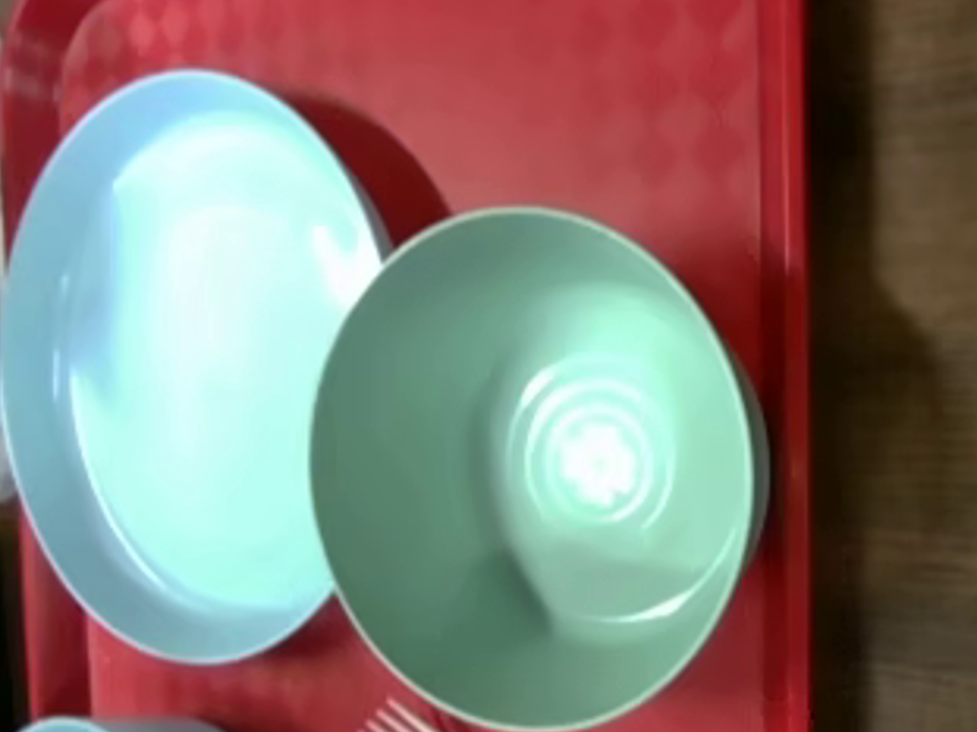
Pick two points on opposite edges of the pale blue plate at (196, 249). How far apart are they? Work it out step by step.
True span ≈ 18.5 cm
Opposite edges: (137, 645), (224, 76)
Span in pixels = √((224 - 137)² + (645 - 76)²) = 576 px
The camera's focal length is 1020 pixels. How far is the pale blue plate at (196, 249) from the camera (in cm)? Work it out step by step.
Distance from the camera = focal length × true span / span in pixels = 1020 × 18.5 / 576 = 32.8 cm
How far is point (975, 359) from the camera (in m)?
0.230
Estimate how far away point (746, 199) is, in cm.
25.0
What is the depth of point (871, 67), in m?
0.236
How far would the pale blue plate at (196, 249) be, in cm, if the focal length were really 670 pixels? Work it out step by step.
Distance from the camera = focal length × true span / span in pixels = 670 × 18.5 / 576 = 21.5 cm
